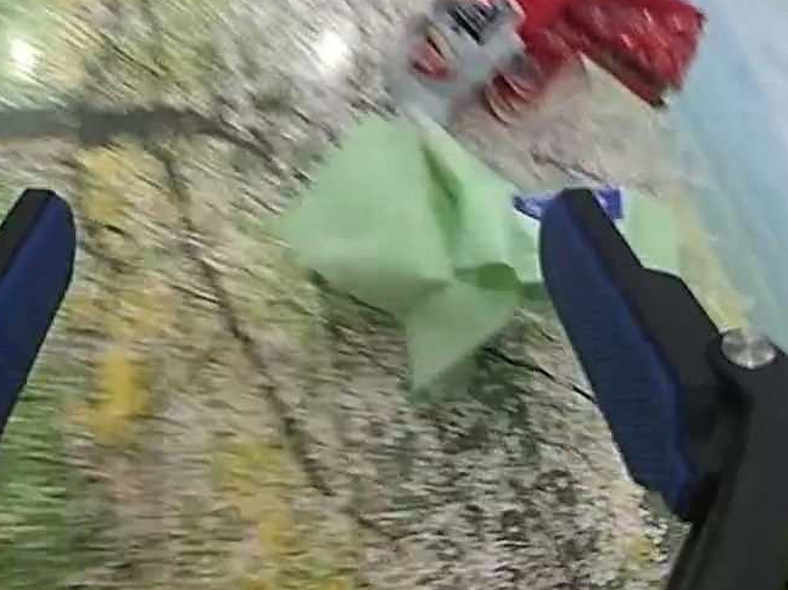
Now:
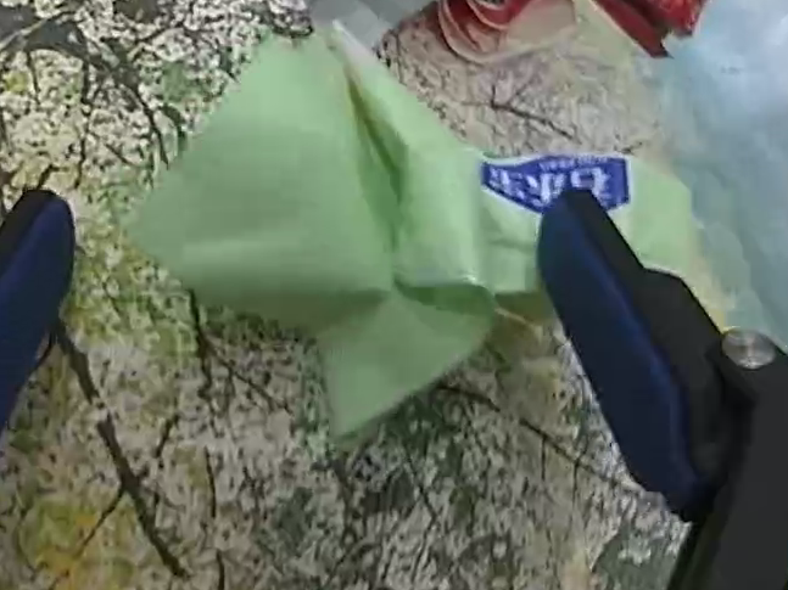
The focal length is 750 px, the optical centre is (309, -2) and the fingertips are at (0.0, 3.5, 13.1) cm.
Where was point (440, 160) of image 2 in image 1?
[484, 192]
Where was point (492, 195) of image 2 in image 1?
[521, 215]
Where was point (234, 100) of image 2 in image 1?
[338, 159]
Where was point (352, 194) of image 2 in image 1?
[422, 216]
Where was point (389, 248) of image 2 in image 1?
[449, 253]
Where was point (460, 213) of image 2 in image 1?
[500, 228]
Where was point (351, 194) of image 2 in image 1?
[421, 216]
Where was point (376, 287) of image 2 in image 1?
[439, 279]
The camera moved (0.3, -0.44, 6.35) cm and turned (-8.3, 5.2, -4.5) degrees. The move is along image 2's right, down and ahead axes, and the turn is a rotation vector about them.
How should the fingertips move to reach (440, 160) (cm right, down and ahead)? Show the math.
Same point in image 1: (484, 192)
Lens distortion: too large to triangulate
Depth by eye ≈ 11.9 cm
Right of the camera = (x - centre x) × depth / focal length = (440 - 309) × 11.9 / 750 = 2.1 cm
Down from the camera = (y - centre y) × depth / focal length = (160 - (-2)) × 11.9 / 750 = 2.6 cm
Offset = (right, down, depth) - fingertips = (2.1, 2.6, 11.9) - (0.0, 3.5, 13.1) = (2.1, -0.9, -1.2) cm
Would closing now pinch that exact spot? maybe
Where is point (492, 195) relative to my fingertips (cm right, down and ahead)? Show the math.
Same point in image 1: (521, 215)
Lens distortion: too large to triangulate
Depth by eye ≈ 12.1 cm
Right of the camera ≈ 3.1 cm
Down from the camera ≈ 3.3 cm
Offset = (right, down, depth) - fingertips = (3.1, 3.3, 12.1) - (0.0, 3.5, 13.1) = (3.1, -0.2, -1.0) cm
Would closing now pinch that exact spot? maybe
